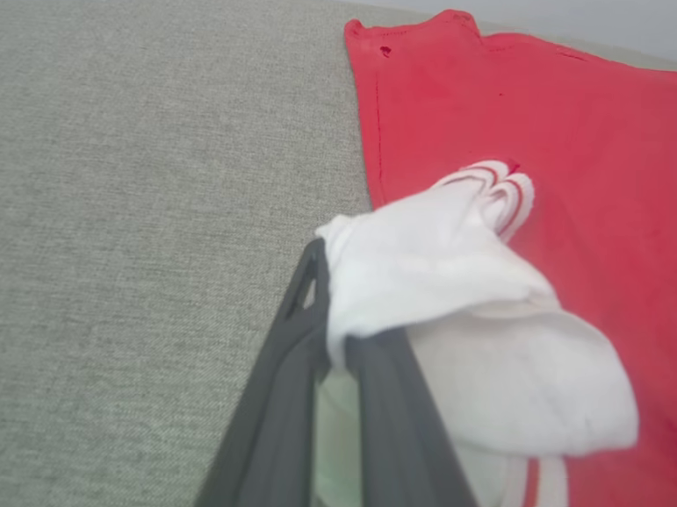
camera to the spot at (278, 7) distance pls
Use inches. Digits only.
12.5
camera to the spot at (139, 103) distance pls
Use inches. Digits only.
8.8
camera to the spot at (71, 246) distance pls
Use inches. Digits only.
6.7
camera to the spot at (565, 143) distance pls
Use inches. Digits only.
9.5
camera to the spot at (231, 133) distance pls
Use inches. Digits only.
8.5
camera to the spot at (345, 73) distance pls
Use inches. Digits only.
10.3
